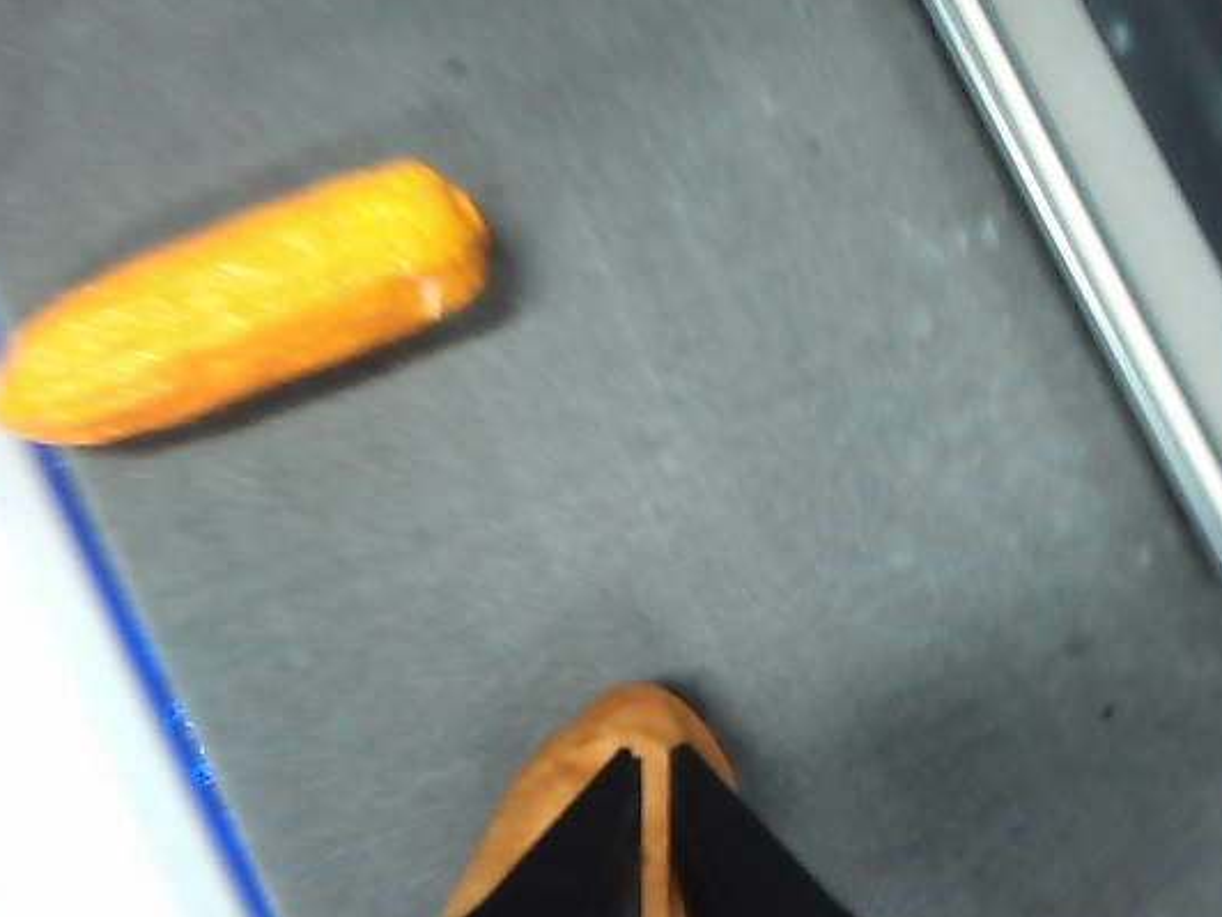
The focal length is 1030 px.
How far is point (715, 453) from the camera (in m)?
0.33
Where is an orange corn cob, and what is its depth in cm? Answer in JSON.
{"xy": [242, 304], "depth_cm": 27.1}
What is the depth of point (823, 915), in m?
0.08
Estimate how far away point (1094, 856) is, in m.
0.34
